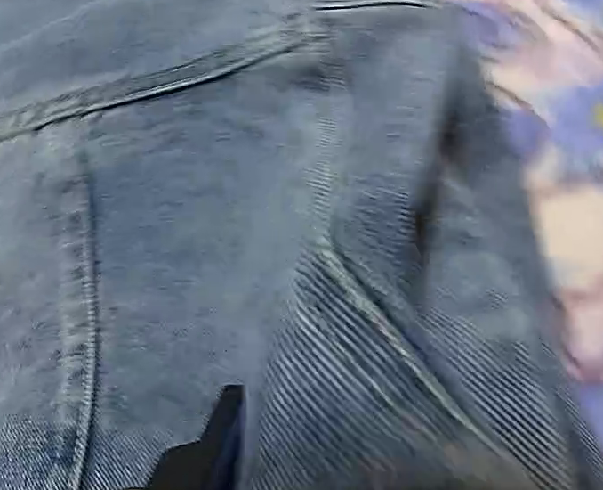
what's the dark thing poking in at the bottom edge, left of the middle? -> part of the gripper
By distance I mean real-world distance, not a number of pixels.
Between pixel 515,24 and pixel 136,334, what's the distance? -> 194 mm
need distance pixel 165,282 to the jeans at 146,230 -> 18 mm
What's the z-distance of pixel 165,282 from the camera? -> 149 mm
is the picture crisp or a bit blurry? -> a bit blurry
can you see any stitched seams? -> yes
